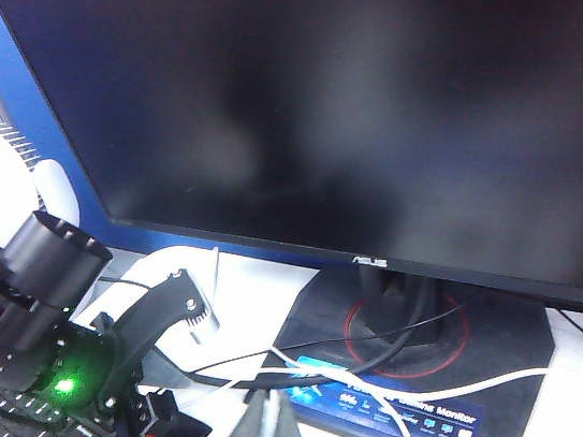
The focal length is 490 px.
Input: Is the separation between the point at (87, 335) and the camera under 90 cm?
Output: yes
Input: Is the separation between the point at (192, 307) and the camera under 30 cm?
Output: no
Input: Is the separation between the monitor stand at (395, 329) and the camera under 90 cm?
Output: yes
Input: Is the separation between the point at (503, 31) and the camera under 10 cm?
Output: no
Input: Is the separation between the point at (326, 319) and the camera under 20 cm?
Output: no
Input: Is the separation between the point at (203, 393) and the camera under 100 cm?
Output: yes
